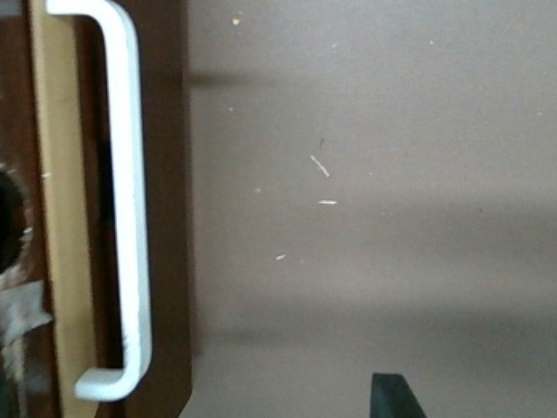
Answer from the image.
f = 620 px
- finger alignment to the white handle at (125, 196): left by 1.1 inches, then up by 1.6 inches
